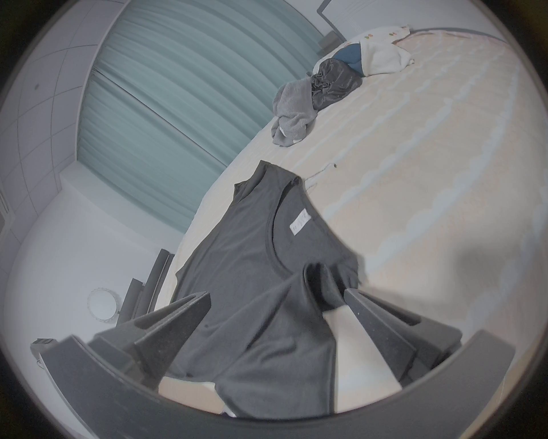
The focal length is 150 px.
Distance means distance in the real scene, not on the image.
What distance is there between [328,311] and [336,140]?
0.833 feet

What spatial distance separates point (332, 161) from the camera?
8.08 inches

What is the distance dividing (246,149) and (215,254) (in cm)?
87.2

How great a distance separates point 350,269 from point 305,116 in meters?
0.374

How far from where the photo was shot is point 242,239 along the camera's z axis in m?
0.276

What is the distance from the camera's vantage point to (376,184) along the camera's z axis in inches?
5.22

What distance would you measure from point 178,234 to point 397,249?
2979mm

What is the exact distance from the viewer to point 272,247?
0.655ft

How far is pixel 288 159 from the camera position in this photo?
32.9 centimetres

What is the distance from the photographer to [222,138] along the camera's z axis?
1.404 metres

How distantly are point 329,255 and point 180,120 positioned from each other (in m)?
1.860

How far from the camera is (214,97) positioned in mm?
1115

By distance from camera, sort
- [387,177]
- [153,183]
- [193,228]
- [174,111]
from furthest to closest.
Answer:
[153,183] → [174,111] → [193,228] → [387,177]

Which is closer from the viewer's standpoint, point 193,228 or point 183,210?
point 193,228

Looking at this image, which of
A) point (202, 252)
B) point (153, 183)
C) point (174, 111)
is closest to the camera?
point (202, 252)

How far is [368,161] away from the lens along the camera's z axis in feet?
0.504

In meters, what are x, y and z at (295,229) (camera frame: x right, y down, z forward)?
(0.029, 0.011, 0.187)

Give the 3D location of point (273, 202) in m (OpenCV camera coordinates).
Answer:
(0.000, -0.031, 0.259)

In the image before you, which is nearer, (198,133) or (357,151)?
(357,151)

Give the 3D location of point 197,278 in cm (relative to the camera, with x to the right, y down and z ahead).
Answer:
(-20.2, 15.4, 35.3)

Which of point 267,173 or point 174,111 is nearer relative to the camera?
point 267,173

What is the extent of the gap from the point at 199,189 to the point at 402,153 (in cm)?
210.0

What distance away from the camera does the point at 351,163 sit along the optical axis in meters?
0.174
